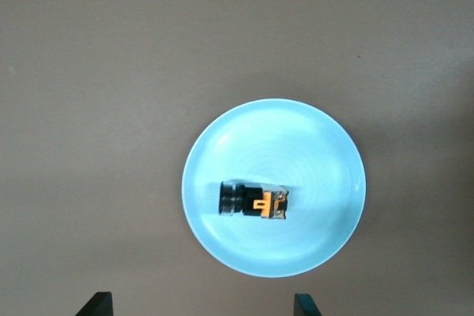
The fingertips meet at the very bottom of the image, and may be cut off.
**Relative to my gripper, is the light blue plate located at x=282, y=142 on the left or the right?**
right

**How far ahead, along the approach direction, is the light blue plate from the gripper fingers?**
around 163mm

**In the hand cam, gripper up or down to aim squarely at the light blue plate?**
up

